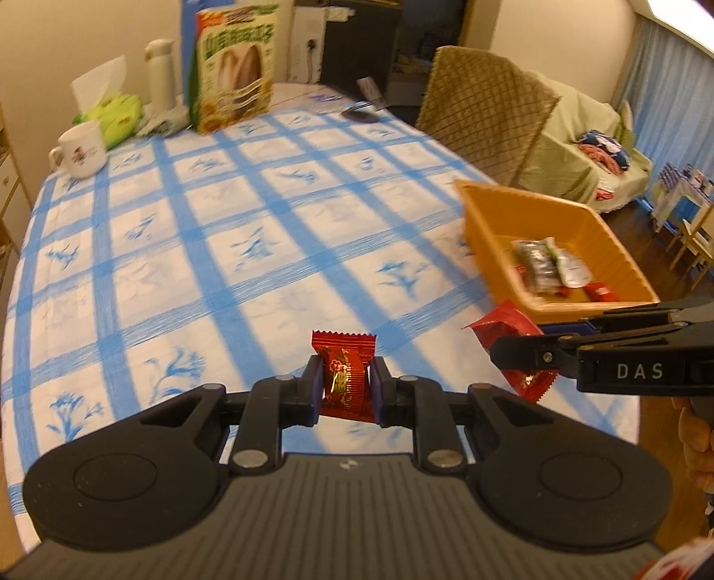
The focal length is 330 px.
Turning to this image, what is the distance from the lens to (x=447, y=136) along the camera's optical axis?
1.014m

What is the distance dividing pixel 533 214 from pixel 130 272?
0.526 metres

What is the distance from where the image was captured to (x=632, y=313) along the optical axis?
0.151 meters

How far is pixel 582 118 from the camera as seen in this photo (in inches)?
83.32

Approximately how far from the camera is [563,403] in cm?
26.4

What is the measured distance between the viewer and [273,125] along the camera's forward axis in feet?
1.973

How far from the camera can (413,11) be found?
7.097 ft

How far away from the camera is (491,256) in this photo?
0.330m

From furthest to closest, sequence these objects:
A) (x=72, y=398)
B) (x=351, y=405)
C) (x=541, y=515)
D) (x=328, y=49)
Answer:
(x=328, y=49), (x=72, y=398), (x=351, y=405), (x=541, y=515)

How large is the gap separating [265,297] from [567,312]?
11.29 inches

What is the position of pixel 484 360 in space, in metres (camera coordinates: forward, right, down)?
(0.293, 0.129, 0.074)

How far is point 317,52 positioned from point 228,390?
3.658 feet

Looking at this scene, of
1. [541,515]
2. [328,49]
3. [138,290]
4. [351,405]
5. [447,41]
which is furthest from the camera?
[447,41]

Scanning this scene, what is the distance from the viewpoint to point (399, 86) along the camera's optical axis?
293.8cm

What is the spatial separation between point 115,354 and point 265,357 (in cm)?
14.3

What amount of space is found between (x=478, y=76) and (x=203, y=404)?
1115 mm

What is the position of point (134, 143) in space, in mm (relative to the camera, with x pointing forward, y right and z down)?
(521, -423, -275)

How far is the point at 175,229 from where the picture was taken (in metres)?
0.363

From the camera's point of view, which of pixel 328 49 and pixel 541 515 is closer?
pixel 541 515

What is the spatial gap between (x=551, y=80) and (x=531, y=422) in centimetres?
255.6

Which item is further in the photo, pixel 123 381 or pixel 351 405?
pixel 123 381

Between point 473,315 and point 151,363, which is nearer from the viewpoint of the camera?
point 151,363

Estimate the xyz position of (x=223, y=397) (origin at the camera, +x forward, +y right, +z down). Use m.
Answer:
(0.090, -0.037, 0.034)
